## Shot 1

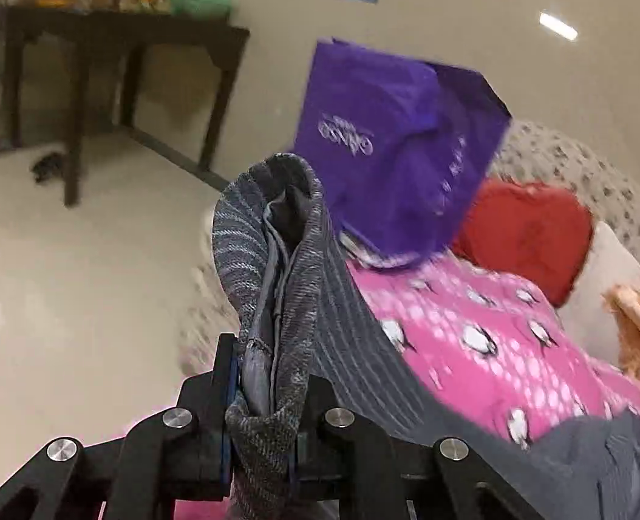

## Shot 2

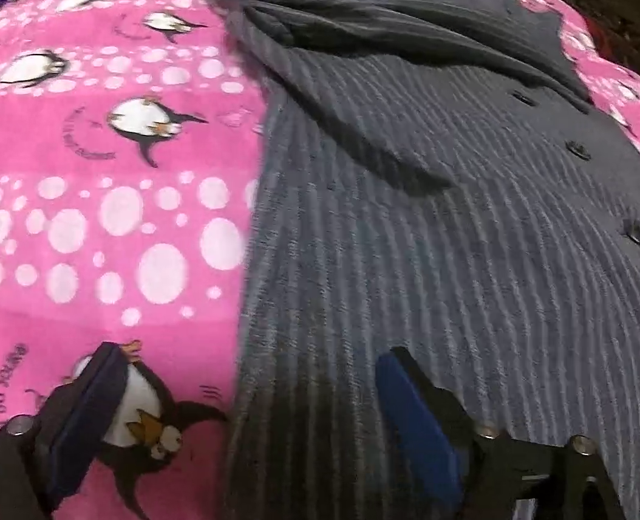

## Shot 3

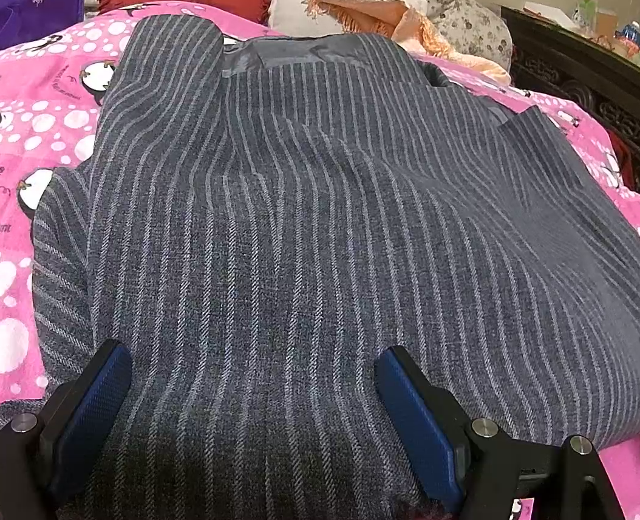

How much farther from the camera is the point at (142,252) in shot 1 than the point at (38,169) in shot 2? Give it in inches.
43.5 in.
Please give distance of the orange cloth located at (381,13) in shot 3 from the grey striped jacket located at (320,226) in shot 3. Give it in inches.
28.1 in.
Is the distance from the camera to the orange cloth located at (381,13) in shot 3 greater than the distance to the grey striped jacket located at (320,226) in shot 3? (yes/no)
Yes.
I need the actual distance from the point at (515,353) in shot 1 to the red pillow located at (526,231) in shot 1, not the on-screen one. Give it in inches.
20.3 in.
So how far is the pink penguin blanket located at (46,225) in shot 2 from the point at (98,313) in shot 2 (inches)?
1.9 in.
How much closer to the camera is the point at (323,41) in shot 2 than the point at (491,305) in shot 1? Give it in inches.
10.3 in.
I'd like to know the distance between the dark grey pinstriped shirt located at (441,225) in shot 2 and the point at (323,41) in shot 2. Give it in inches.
6.1 in.
